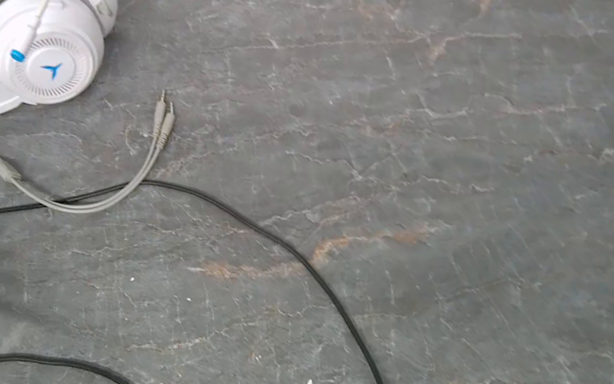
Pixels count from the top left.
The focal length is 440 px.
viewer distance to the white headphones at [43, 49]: 31 centimeters
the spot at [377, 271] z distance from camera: 34 centimeters
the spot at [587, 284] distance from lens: 35 centimeters
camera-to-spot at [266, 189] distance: 36 centimeters
